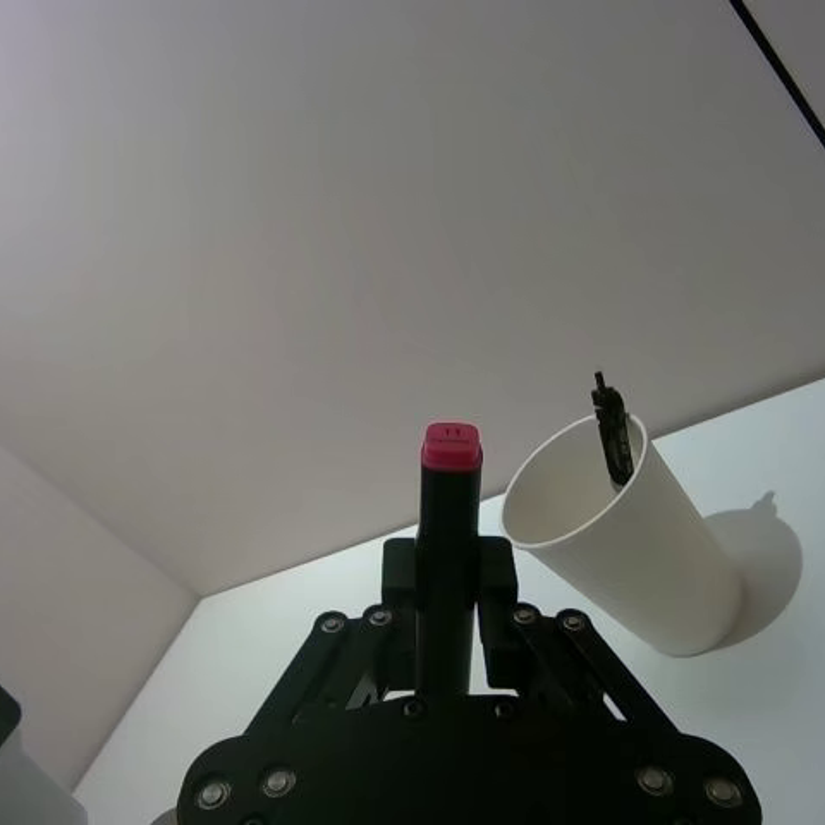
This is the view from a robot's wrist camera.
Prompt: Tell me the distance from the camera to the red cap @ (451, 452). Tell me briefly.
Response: Roughly 14.9 cm.

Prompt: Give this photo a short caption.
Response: Gripper holding a marker near a white cup

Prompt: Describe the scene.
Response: A black robotic gripper holds a dark marker with a pinkish-red end upright. To its right, a white cup with a black pen-like object inside stands on a white surface and casts a shadow. Plain pale walls form the background.

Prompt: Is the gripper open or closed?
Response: Closed around a marker

